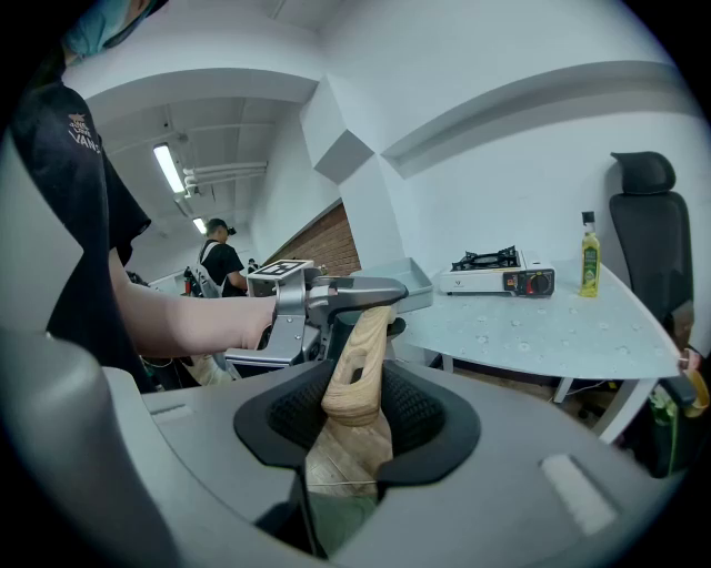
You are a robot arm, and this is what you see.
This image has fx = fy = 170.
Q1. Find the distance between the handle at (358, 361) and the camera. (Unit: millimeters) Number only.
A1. 108

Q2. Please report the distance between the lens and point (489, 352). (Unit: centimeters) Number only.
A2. 24.4

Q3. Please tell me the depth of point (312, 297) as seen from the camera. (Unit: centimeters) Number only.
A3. 17.3

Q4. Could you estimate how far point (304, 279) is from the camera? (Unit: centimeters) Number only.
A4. 19.1

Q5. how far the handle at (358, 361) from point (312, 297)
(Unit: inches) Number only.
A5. 3.5

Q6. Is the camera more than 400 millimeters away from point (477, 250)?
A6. yes

